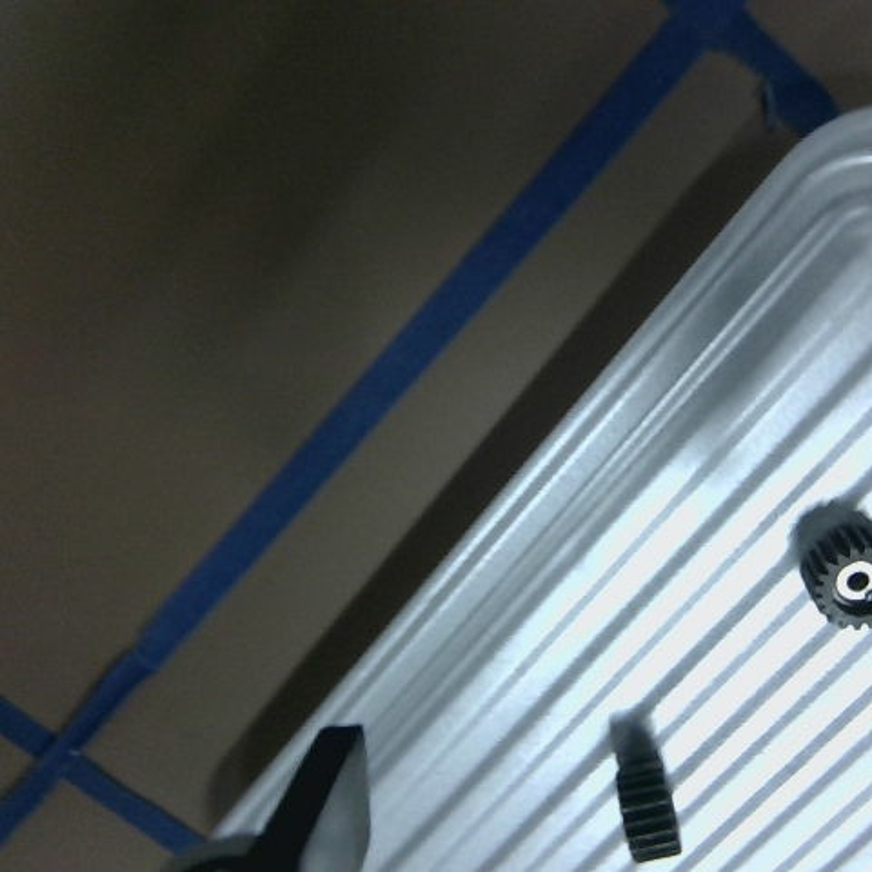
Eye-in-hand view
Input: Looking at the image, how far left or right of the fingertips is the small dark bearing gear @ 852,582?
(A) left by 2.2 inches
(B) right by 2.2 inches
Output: B
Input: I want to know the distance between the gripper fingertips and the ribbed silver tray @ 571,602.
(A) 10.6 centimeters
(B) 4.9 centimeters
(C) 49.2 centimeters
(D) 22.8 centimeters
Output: B
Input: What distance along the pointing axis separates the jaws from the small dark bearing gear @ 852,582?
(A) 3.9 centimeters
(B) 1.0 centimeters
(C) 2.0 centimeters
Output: A
